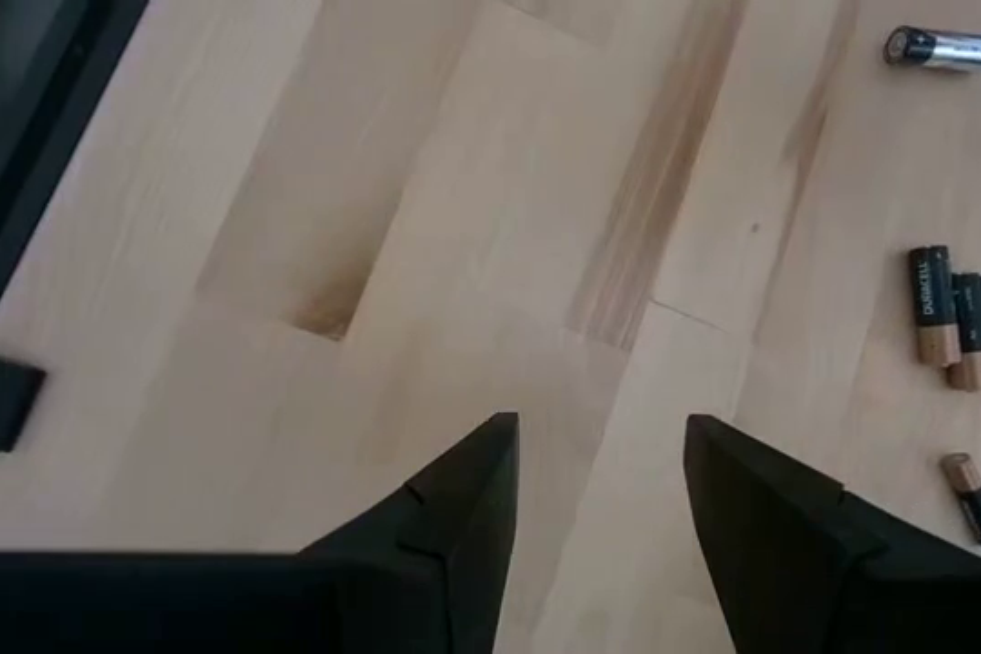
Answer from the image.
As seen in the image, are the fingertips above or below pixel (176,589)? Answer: The fingertips appear above pixel (176,589) in the image.
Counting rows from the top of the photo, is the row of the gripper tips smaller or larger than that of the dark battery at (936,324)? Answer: The row number is larger for the gripper tips.
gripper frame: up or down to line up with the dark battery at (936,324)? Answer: Move the gripper down.
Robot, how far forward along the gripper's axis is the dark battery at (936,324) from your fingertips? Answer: Approx. 12.7 centimetres.
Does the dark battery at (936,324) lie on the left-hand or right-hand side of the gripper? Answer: Right, as far as I can tell.
